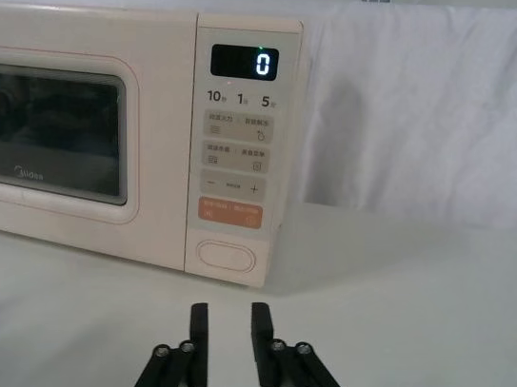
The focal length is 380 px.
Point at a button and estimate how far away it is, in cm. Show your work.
Pixel: (227, 255)
Edges: (196, 251), (255, 261)
Size in the image = √((255 − 196)² + (261 − 251)²) = 60 px
Actual size ≈ 5.8 cm
Distance from the camera = focal length × actual size / size in the image = 380 × 5.8 / 60 = 36.7 cm
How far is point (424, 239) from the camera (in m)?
0.511
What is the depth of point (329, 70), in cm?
59.5
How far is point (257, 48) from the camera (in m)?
0.284
